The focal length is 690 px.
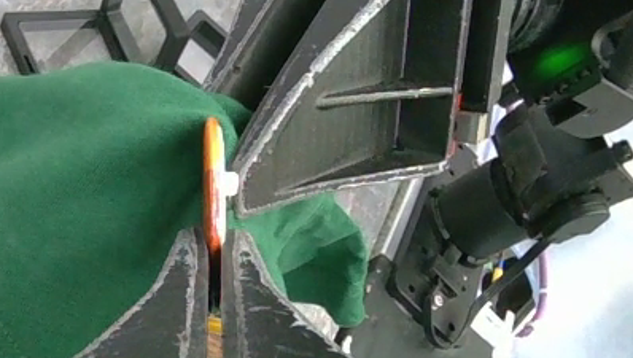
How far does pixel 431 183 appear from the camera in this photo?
557mm

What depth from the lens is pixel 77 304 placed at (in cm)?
16.5

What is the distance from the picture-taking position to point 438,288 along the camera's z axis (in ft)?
1.624

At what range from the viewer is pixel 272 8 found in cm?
19.0

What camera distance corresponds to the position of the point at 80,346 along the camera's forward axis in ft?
0.548

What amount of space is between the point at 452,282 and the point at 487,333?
5.4cm

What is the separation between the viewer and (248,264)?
0.120 m

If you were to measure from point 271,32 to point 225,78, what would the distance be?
0.063 ft

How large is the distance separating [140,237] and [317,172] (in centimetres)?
4.9

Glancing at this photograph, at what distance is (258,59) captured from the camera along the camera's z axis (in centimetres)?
18.8

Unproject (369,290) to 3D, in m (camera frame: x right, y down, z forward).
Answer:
(0.033, 0.073, 0.465)

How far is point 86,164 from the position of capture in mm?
156

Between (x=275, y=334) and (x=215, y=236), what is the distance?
46mm

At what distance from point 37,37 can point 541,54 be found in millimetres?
270

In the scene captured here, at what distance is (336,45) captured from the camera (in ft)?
0.564

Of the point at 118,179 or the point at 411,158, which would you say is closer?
the point at 118,179

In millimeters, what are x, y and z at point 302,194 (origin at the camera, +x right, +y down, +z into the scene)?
(-4, 4, 176)

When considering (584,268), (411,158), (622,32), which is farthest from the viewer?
(584,268)

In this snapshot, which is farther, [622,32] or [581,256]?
[581,256]

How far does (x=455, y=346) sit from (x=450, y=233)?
83 mm

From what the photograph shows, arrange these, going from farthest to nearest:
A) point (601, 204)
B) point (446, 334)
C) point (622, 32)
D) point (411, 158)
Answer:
point (446, 334), point (601, 204), point (622, 32), point (411, 158)

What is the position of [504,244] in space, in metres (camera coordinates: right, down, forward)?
(0.133, 0.047, 0.517)

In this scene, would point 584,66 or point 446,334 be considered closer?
point 584,66
